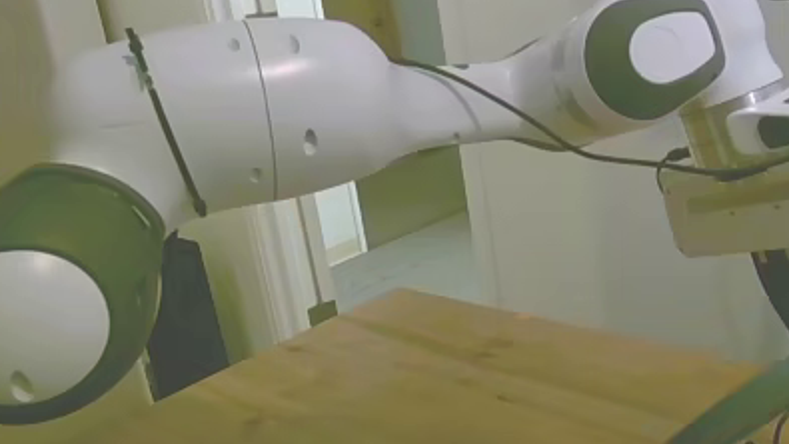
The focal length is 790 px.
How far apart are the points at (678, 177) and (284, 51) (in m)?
0.360
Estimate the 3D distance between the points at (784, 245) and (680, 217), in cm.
9.7
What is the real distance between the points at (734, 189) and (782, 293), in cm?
9.3
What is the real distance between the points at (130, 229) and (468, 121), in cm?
28.0
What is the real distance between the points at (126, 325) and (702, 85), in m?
0.391
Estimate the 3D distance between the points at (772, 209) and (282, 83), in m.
0.374
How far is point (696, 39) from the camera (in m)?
0.541
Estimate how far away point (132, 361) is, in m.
0.375
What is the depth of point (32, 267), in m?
0.340
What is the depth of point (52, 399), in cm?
34.9
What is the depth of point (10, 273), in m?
0.336
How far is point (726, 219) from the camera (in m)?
0.642
